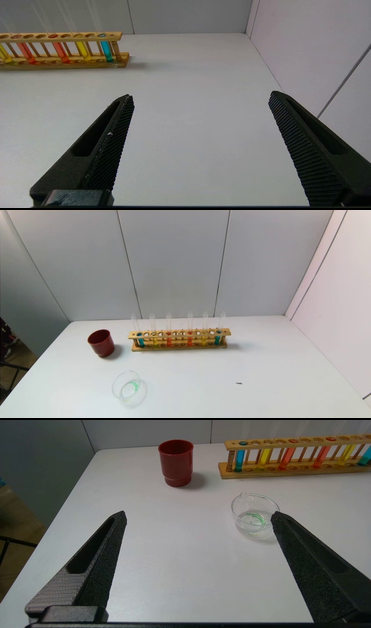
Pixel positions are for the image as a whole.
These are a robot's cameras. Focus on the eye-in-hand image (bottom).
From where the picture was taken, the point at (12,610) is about 11.0 inches away.
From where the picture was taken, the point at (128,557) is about 13.1 inches away.
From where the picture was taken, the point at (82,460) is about 27.0 inches away.
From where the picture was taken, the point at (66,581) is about 2.8 inches away.
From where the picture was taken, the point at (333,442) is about 16.6 inches away.
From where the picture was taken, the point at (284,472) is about 18.9 inches away.
